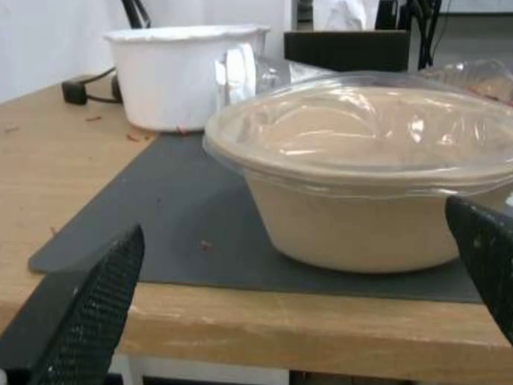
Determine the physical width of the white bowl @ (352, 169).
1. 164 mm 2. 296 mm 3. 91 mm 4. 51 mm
1.
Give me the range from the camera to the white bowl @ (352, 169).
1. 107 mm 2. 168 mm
2.
